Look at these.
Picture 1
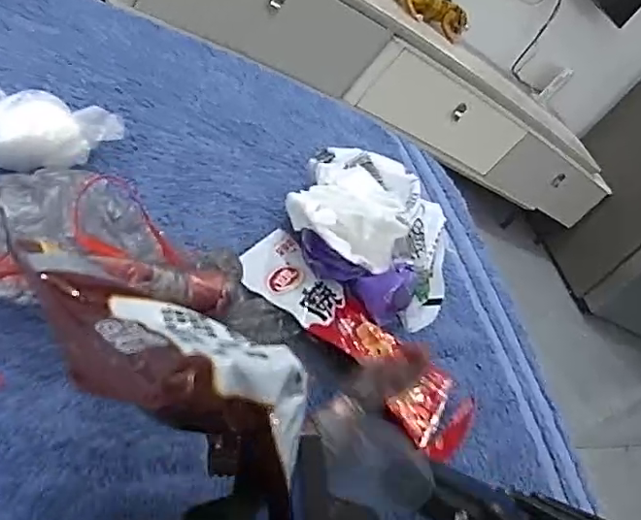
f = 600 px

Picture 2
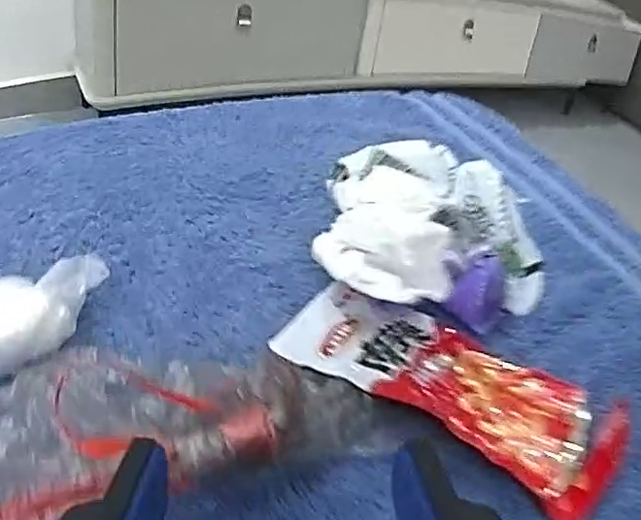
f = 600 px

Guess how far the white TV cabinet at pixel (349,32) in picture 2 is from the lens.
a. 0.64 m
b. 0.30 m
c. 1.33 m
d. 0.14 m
c
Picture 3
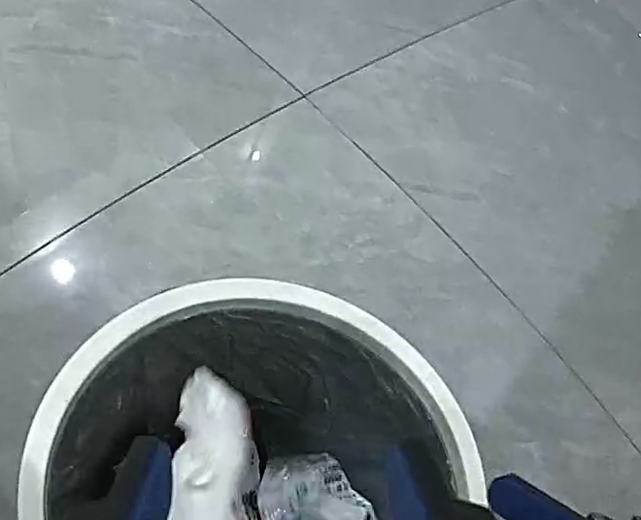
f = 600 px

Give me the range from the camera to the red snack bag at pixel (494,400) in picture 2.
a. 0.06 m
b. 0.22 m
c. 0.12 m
b
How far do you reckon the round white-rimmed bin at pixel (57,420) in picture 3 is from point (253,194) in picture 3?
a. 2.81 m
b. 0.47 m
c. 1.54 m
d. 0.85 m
b
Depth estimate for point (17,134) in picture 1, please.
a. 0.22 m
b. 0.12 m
a
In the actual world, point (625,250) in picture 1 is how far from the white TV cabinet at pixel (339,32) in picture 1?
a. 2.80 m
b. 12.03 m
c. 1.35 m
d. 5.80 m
c
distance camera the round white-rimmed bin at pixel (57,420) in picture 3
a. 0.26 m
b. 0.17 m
a
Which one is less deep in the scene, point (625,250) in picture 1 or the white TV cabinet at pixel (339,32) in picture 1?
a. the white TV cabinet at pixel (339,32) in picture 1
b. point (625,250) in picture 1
a
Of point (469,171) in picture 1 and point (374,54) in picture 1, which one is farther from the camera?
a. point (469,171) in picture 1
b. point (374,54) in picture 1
a
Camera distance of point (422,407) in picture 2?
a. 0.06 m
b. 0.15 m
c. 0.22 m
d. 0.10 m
c
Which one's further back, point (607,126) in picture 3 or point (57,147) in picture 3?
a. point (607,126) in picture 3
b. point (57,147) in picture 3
a
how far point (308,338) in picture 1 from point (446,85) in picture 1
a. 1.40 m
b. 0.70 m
a
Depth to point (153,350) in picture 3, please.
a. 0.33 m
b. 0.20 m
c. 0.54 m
a
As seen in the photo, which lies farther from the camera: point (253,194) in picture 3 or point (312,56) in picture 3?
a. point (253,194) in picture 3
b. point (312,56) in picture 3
b
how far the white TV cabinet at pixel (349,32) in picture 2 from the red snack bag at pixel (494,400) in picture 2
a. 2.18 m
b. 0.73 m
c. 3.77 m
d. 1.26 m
d
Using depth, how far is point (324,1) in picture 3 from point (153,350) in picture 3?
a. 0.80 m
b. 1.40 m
a
